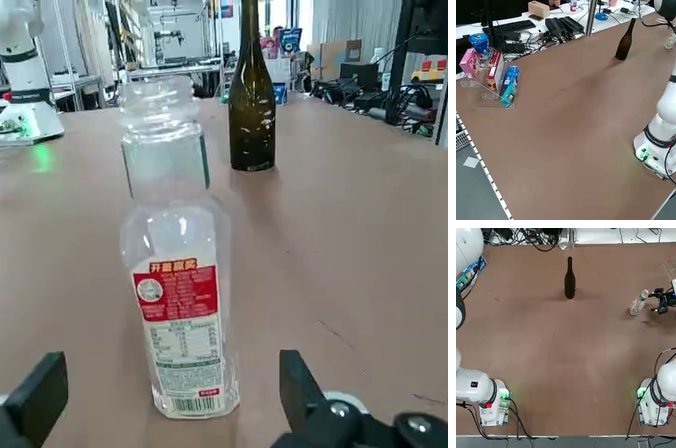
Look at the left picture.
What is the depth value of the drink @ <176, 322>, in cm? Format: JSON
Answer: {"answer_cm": 18.6}
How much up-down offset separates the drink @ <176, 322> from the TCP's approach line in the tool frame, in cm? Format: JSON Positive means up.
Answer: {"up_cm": 0.1}
